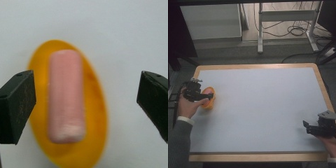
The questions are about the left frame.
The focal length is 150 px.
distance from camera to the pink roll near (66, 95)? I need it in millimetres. Maybe 133 mm.
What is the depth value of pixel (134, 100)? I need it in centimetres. Depth: 20.3 cm.
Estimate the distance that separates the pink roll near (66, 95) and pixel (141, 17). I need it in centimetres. roughly 20.4 cm
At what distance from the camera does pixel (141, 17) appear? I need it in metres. I'd say 0.255 m.
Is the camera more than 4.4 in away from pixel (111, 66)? yes
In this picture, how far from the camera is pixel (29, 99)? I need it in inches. The camera is 3.8 in from pixel (29, 99).
